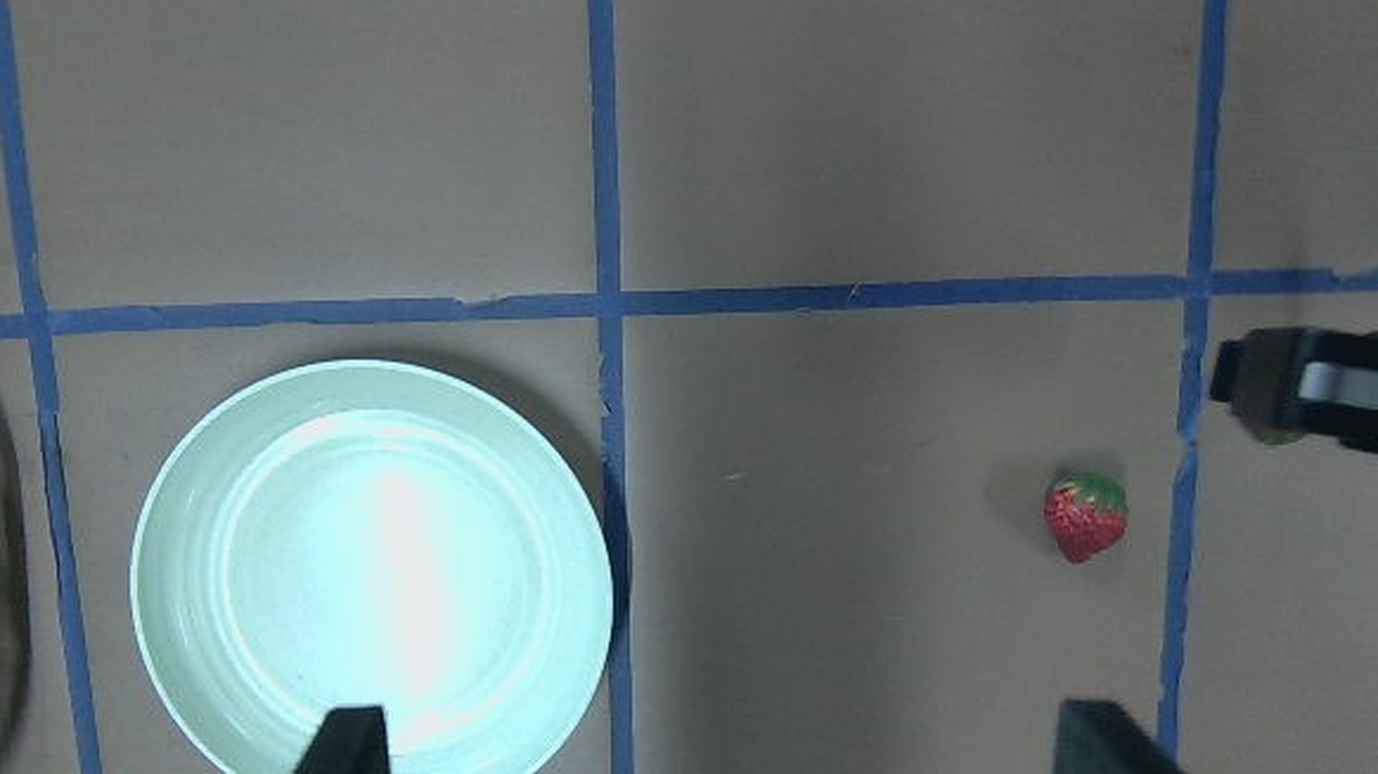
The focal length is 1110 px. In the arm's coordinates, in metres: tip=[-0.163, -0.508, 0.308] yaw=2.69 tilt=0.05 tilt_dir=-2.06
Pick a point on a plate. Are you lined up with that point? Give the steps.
Plate: at (365, 536)
Going straight down, the gripper lands at: (683, 445)
Error right in the image ≈ -0.134 m
Error up in the image ≈ -0.036 m
Image right, in the arm's axes = (cos(yaw), sin(yaw)) = (cos(2.69), sin(2.69)) = (-0.900, 0.436)
Image up, in the arm's axes = (-sin(yaw), cos(yaw)) = (-0.436, -0.900)
Move = error right * image right + error up * image up = -0.134 * (-0.900, 0.436) + (-0.036) * (-0.436, -0.900) = (0.136, -0.026) m
New position = tip + move = (-0.163, -0.508) + (0.136, -0.026) = (-0.027, -0.534) m
Length of the move = sqrt(0.136^2 + (-0.026)^2) = 0.138 m
Lined up (within 0.02 m)? 0.138 >= 0.02, so no
